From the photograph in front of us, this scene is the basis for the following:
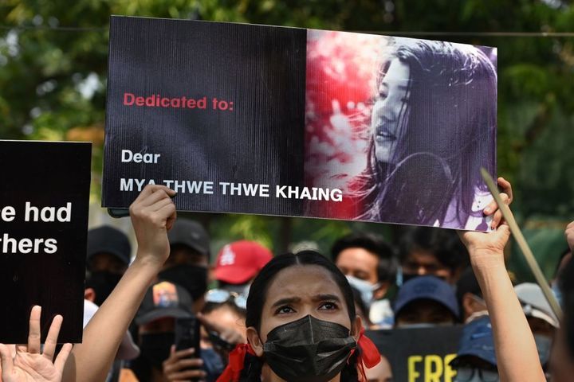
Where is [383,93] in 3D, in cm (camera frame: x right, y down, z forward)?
(34, -34, 598)

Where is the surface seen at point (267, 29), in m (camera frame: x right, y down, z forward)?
(-0.07, -0.56, 5.94)

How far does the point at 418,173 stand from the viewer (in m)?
5.95

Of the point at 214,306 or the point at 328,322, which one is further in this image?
the point at 214,306

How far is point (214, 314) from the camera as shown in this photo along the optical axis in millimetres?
8764

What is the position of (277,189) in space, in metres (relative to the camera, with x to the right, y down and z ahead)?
(-0.03, 0.00, 5.81)

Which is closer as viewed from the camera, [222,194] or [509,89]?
[222,194]

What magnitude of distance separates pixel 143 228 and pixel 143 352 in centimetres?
296

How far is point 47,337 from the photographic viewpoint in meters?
5.19

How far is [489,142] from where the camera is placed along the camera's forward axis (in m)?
6.08

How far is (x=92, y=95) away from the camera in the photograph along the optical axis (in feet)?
70.6

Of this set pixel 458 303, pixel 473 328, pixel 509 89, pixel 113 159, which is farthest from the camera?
pixel 509 89

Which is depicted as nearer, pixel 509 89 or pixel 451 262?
pixel 451 262

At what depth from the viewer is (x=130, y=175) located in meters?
5.66

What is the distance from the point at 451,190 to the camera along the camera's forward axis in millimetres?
5954

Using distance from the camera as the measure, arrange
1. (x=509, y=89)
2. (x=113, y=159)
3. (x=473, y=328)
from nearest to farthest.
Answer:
(x=113, y=159) → (x=473, y=328) → (x=509, y=89)

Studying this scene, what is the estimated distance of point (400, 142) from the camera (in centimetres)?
595

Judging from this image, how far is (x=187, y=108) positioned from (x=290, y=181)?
0.43m

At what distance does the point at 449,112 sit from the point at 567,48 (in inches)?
446

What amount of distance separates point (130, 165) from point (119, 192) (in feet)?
0.32

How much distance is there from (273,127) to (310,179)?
0.22 m

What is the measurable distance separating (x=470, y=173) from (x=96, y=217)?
14545 millimetres

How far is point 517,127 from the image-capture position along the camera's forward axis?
18.8m
